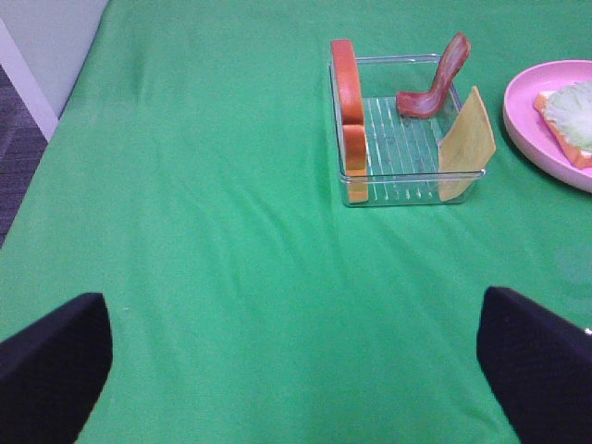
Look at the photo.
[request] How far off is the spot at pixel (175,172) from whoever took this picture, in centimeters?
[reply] 49.3cm
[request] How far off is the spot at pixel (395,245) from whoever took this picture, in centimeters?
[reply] 42.5cm
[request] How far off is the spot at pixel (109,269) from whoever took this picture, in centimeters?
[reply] 41.7cm
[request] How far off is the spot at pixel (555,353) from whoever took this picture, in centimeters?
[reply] 9.1cm
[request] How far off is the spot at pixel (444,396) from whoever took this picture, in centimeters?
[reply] 33.9cm
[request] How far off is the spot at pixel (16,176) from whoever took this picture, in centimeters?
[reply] 129.0cm
